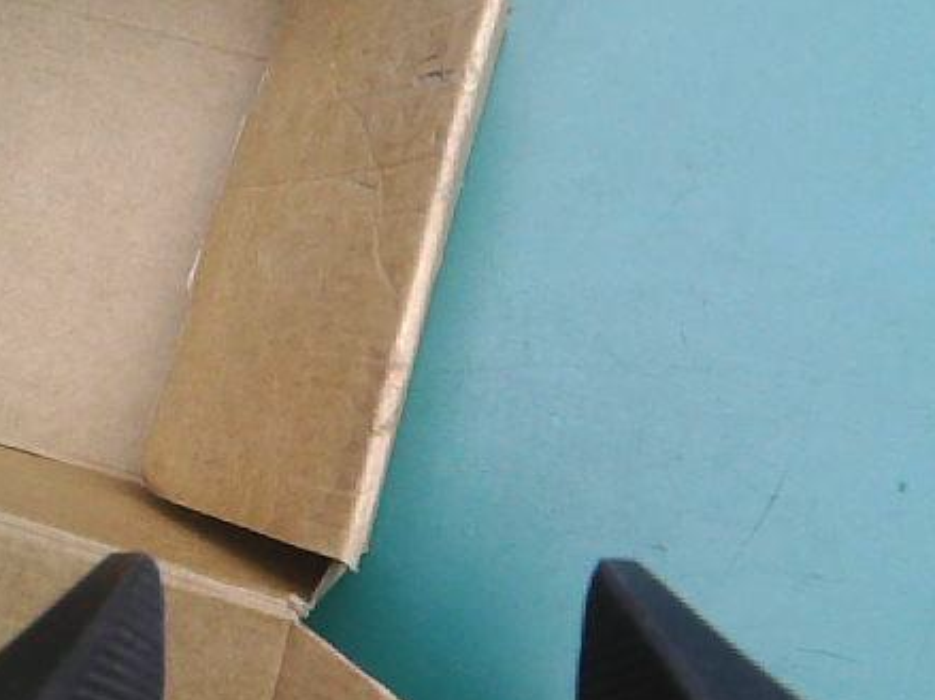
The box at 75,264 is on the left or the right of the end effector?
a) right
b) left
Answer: b)
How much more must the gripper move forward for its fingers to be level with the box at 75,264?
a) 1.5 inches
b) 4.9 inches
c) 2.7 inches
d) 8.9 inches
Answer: d)
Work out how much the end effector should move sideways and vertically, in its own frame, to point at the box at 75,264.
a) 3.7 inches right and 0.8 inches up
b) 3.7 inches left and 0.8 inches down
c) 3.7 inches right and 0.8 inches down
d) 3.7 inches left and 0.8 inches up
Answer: b)
